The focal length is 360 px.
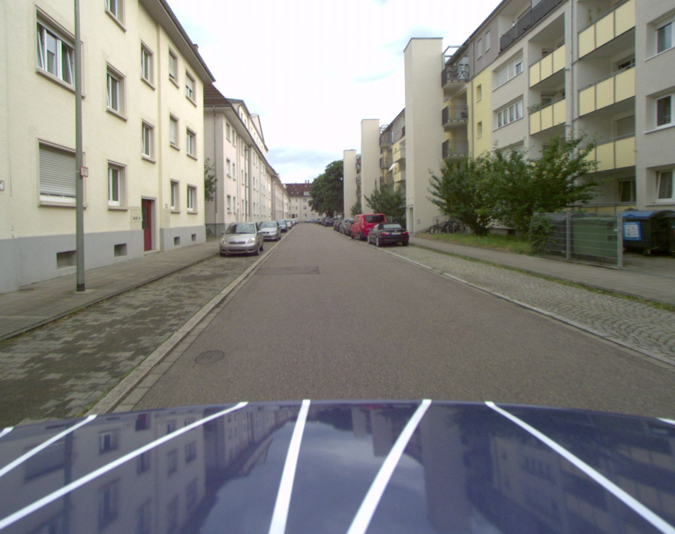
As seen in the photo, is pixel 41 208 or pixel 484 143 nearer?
pixel 41 208

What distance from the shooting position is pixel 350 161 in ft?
249

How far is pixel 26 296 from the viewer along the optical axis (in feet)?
23.3

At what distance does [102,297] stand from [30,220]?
260 centimetres

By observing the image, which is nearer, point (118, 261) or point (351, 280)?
point (351, 280)

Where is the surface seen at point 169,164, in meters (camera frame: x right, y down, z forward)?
(-7.67, -4.63, 15.19)

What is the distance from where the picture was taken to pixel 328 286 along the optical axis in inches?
349

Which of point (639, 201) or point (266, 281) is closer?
point (266, 281)

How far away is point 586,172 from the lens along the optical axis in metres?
15.5

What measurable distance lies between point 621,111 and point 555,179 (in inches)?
193

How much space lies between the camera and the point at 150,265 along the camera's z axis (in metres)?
11.7

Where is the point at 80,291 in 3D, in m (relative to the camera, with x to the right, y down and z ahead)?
(-5.32, 0.52, 7.06)

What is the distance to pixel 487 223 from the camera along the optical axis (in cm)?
2161

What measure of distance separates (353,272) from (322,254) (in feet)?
18.6

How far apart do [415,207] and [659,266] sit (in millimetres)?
19623

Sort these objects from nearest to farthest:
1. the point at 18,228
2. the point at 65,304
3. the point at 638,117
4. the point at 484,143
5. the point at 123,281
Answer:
the point at 65,304, the point at 18,228, the point at 123,281, the point at 638,117, the point at 484,143

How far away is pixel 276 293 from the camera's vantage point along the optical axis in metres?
8.11

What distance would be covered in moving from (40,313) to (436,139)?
29105 mm

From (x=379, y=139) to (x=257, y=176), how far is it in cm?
2010

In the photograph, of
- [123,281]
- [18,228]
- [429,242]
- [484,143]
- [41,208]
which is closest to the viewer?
[18,228]

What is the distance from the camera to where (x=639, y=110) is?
14393 millimetres

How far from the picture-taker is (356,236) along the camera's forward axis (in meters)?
27.6

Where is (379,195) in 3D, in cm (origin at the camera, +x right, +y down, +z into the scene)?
(497, -895, 4407)
